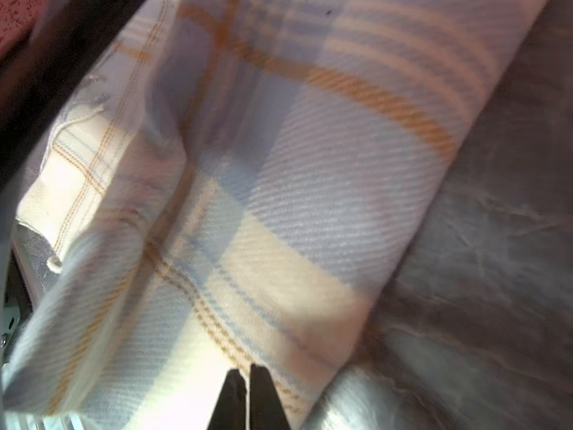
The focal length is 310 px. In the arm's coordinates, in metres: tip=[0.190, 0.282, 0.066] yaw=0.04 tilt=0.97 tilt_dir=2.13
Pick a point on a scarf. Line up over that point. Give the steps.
Scarf: pixel (309, 153)
Spot straight below the gripper: (316, 370)
Offset right in the picture ≈ 0.022 m (as if seen from straight overhead; perspective puts the point's pixel left of the landing spot)
Offset up in the picture ≈ 0.072 m
Picture right, in the arm's axes = (cos(yaw), sin(yaw)) = (cos(0.04), sin(0.04)) = (0.999, 0.040)
Picture up, in the arm's axes = (-sin(yaw), cos(yaw)) = (-0.040, 0.999)
Move = offset right × picture right + offset up × picture up = 0.022 × (0.999, 0.040) + 0.072 × (-0.040, 0.999) = (0.019, 0.073) m
New position = tip + move = (0.190, 0.282) + (0.019, 0.073) = (0.209, 0.355) m
Distance to move = √(0.019² + 0.073²) = 0.075 m
Lined up before moving (within 0.02 m)? 0.075 ≥ 0.02, so no
